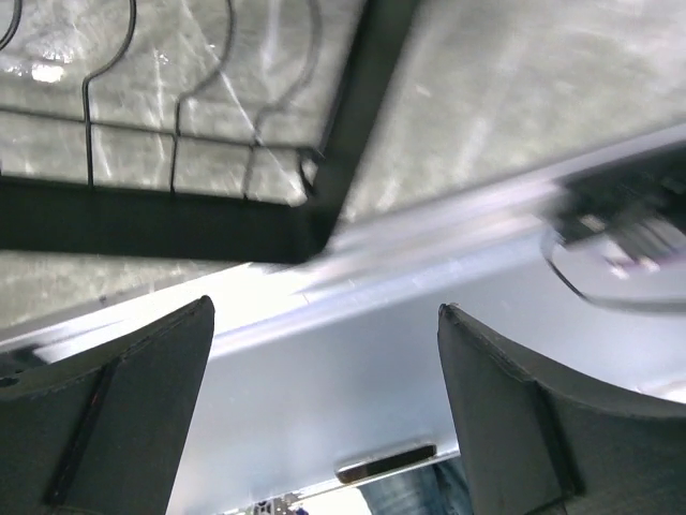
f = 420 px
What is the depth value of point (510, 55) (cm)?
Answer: 22.1 centimeters, roughly.
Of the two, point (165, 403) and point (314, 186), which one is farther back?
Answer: Point (314, 186) is further away.
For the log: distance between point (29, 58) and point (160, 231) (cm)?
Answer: Estimated: 8.9 centimeters.
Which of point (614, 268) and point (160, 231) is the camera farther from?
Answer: It would be point (614, 268).
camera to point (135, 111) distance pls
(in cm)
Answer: Depth: 20.2 centimeters.
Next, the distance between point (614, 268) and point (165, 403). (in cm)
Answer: Looks like 40.9 centimeters.
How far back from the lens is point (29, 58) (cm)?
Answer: Looks like 17.8 centimeters.
